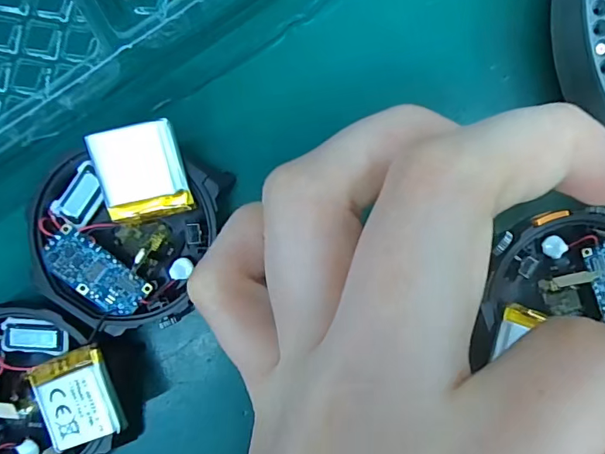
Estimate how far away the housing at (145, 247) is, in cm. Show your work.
Endpoints: (132, 126), (132, 329)
True size: about 5.2 cm
Size in pixels = 329 - 126 = 203 px
Focal length: about 470 px
Depth = focal length * true size / size in pixels = 470 * 5.2 / 203 = 12.0 cm
